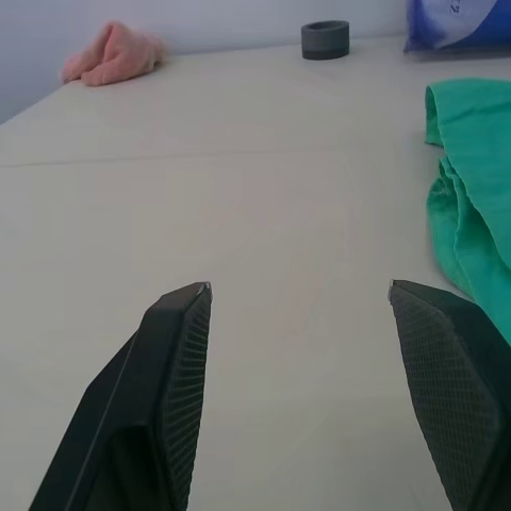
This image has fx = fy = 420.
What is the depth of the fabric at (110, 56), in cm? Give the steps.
Actual size ≈ 7.1 cm
Endpoints: (103, 29), (118, 81)
Size in pixels = sqrt((118 - 103)^2 + (81 - 29)^2) = 54 px
Distance from the camera = focal length * actual size / size in pixels = 420 * 7.1 / 54 = 55.2 cm
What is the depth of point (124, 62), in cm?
54.3
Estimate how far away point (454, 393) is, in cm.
7.0
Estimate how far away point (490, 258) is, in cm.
18.8
